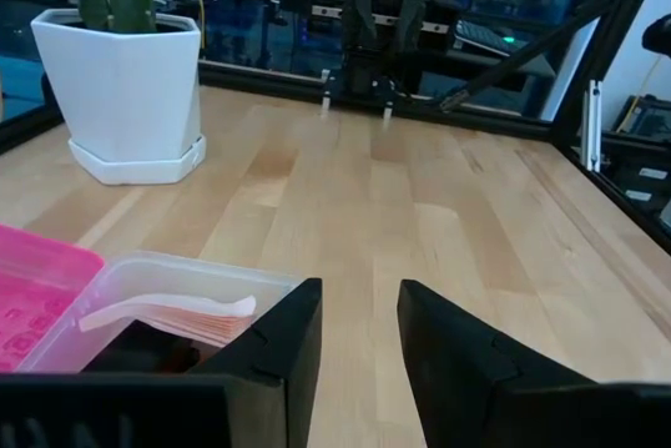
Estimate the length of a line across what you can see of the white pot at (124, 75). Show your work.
Actual size ≈ 12.2 cm
Edges: (56, 98), (197, 92)
Size in pixels = sqrt((197 - 56)^2 + (98 - 92)^2) = 141 px
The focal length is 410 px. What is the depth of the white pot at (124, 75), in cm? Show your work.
Depth = focal length * actual size / size in pixels = 410 * 12.2 / 141 = 35.5 cm
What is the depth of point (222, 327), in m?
0.193
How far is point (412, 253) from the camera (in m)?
0.362
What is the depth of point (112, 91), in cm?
33.2
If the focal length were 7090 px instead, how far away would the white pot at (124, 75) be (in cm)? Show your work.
Depth = focal length * actual size / size in pixels = 7090 * 12.2 / 141 = 613.5 cm
